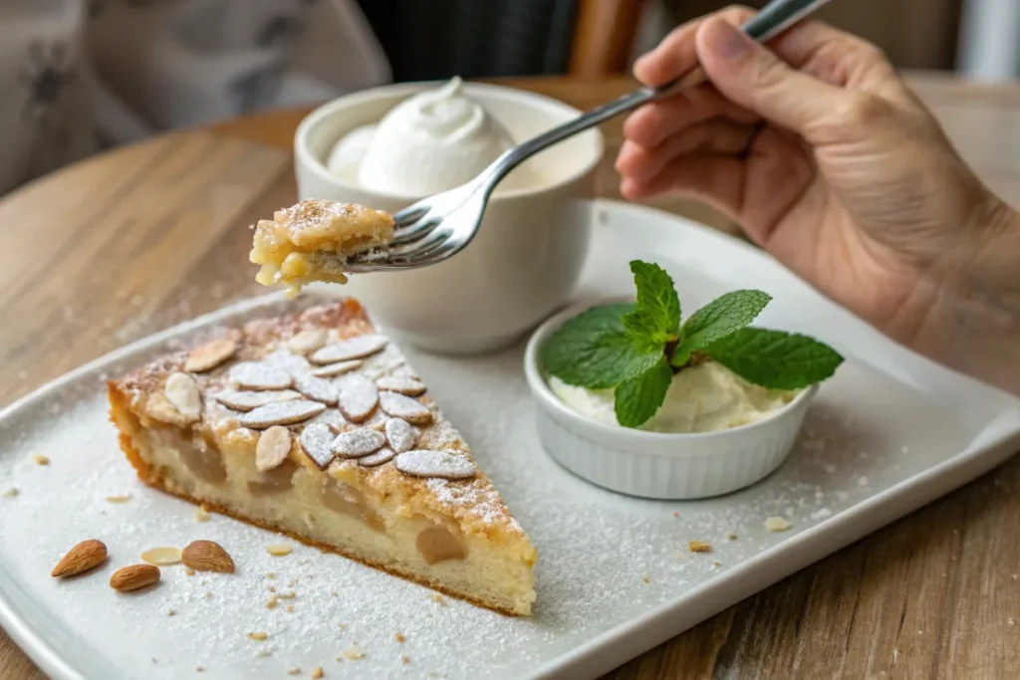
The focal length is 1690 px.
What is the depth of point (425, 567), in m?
0.444
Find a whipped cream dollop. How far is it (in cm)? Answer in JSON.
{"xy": [687, 401], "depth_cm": 46.2}
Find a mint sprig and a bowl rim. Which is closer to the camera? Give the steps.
Mint sprig: at (675, 345), depth ≈ 46.5 cm
Bowl rim: at (418, 87), depth ≈ 57.1 cm
Compare the depths: 46.5 < 57.1
Closer to the camera: mint sprig
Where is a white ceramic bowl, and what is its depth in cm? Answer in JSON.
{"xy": [505, 242], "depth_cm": 50.2}
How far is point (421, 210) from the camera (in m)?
0.478
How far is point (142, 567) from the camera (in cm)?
43.3
